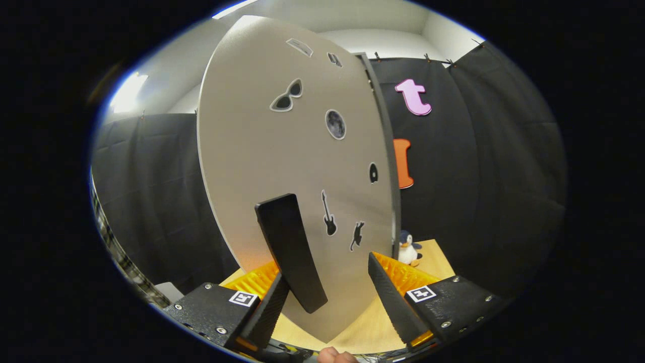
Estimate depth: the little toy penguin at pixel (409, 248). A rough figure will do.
58 centimetres

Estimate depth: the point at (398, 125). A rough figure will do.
73 centimetres

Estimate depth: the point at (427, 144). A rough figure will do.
71 centimetres

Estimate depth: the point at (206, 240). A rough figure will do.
91 centimetres

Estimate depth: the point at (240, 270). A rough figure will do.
73 centimetres

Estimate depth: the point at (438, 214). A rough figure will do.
75 centimetres

